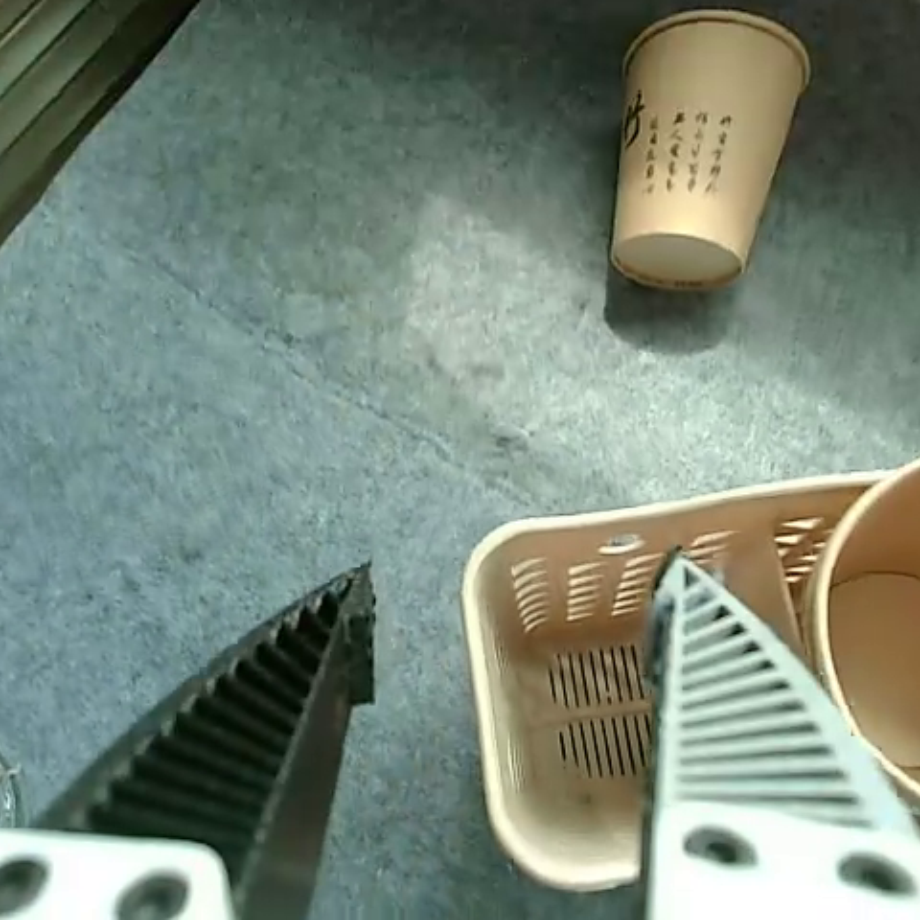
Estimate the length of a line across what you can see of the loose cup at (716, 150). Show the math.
Real size: about 6.3 cm
Edges: (621, 143), (781, 155)
Size in the image = sqrt((781 - 621)^2 + (155 - 143)^2) = 160 px
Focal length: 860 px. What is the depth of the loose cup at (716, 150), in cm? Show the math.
Depth = focal length * real size / size in the image = 860 * 6.3 / 160 = 33.9 cm
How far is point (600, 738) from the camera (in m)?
0.33
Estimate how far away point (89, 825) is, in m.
0.08
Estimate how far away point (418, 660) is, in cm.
34.8
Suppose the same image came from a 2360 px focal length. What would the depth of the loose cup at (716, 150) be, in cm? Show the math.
Depth = focal length * real size / size in the image = 2360 * 6.3 / 160 = 92.9 cm
